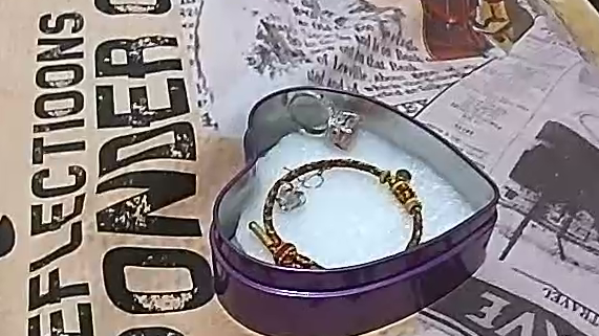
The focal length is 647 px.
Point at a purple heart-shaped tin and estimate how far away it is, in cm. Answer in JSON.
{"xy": [238, 278], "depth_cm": 20.3}
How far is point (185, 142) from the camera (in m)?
0.253
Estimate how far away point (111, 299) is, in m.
0.209
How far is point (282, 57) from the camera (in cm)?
30.6
